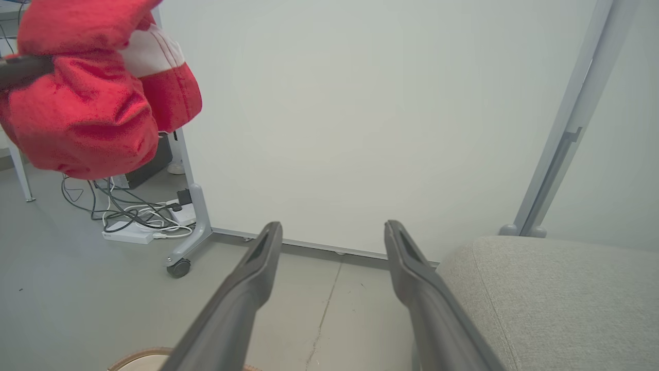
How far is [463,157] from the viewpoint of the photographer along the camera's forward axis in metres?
0.61

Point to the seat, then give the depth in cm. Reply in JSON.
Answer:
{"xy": [556, 299], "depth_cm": 27.5}

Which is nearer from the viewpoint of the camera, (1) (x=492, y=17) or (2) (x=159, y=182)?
(1) (x=492, y=17)

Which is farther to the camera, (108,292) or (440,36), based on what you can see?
(108,292)

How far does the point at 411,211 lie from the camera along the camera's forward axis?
699mm

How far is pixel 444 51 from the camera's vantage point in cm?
52.8

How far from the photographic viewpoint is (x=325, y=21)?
1.788 feet

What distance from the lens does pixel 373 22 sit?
0.53 m

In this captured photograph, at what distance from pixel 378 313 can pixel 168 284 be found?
1.965 ft

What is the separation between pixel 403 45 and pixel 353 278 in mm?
633

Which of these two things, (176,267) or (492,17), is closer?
(492,17)

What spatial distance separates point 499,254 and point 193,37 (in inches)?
30.79

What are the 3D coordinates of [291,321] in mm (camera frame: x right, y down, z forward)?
(-92, 342, 627)

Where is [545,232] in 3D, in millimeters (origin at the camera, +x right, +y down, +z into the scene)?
(563, 124, 639)

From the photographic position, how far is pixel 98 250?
84.6 cm

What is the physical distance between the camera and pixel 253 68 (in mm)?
616

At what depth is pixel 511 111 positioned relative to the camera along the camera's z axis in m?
0.55

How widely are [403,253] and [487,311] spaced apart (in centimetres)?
29.4

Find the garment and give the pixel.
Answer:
(77, 118)
